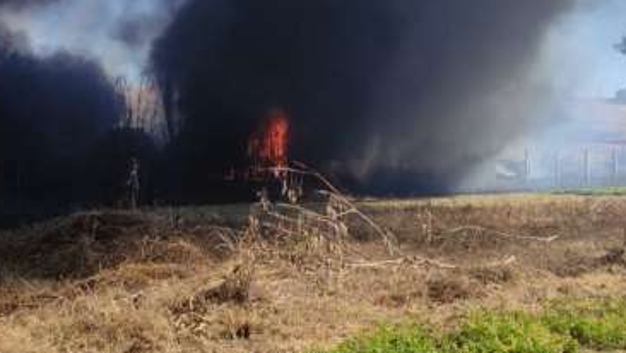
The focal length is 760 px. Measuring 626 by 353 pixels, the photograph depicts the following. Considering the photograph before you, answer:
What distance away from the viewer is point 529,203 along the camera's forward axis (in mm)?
20595

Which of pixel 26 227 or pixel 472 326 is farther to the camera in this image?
pixel 26 227

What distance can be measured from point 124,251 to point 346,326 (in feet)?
14.0

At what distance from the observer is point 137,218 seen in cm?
1256

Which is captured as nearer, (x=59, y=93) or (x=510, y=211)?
(x=510, y=211)

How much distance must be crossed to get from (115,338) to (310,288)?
259cm

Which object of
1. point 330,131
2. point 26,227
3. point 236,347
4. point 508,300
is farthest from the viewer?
point 330,131

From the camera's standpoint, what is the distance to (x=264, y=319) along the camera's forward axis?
7301 millimetres

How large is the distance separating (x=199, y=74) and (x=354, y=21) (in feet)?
21.3

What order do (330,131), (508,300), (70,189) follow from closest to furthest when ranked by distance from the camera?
(508,300) → (70,189) → (330,131)

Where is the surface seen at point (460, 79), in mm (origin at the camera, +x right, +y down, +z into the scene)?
(5635, -3704, 29040)

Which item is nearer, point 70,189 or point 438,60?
point 70,189

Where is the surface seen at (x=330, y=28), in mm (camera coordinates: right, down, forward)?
(642, -5373, 27349)

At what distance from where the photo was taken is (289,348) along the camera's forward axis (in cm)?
654

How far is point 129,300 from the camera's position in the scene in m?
7.84

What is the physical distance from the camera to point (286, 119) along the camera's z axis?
25482mm

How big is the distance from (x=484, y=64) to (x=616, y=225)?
14619 millimetres

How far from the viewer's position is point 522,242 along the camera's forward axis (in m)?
13.0

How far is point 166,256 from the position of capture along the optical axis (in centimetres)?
1021

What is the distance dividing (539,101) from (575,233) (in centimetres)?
1895

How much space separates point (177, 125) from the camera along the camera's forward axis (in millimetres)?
24634

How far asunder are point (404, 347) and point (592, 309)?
8.98 feet

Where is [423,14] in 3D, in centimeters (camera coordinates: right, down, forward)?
(419, -617, 2886)
